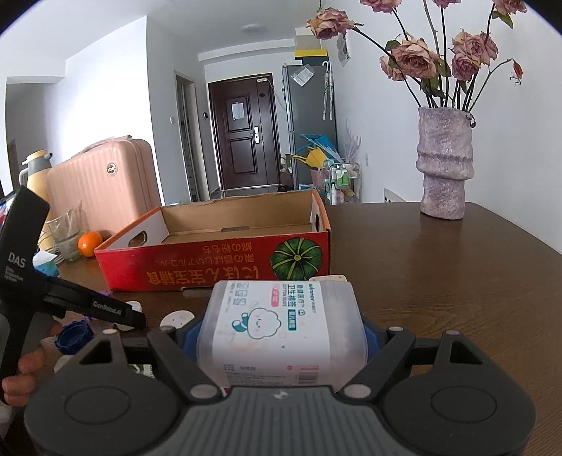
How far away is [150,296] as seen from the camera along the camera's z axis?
325 millimetres

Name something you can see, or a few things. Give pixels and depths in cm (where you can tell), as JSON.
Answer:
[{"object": "purple vase", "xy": [444, 163], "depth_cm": 43.3}, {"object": "blue cap", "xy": [74, 336], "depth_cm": 23.2}, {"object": "clear cotton swab box", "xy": [281, 326]}]

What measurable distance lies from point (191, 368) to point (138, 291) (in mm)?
326

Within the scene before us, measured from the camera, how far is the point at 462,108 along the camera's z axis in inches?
14.89

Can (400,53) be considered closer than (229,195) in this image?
Yes

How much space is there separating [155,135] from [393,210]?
2.777m

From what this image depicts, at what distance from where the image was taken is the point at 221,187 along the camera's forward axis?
4.822m

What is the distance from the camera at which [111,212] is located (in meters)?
0.512

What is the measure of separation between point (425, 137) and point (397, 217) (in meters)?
0.189

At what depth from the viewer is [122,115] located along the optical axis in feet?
7.278

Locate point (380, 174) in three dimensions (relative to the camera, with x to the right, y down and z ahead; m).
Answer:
(0.625, -0.505, 1.534)

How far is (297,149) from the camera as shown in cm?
285.9

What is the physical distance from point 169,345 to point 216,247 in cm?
22.5

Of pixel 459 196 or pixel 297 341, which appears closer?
pixel 297 341

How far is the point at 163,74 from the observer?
2.402 metres

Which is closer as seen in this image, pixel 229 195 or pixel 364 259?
pixel 364 259

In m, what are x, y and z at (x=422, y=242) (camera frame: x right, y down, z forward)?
(0.241, -0.020, 0.403)

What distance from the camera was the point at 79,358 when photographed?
6.1cm
